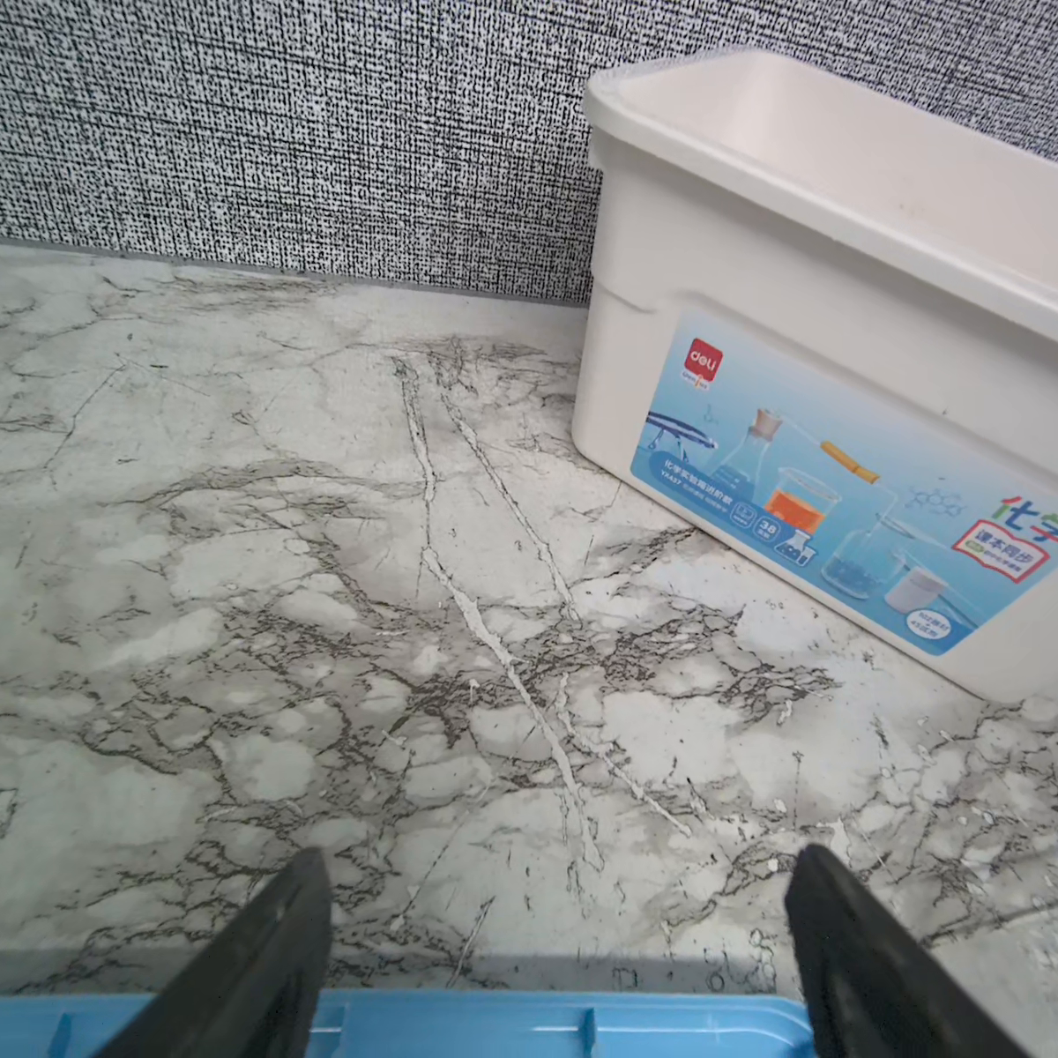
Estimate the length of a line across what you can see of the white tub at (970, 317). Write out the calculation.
Actual size ≈ 26.6 cm
Edges: (860, 623), (1041, 158)
Size in pixels = √((1041 − 860)² + (623 − 158)²) = 499 px
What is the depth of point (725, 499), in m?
0.310
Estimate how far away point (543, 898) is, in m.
0.210
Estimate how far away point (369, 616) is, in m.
0.265
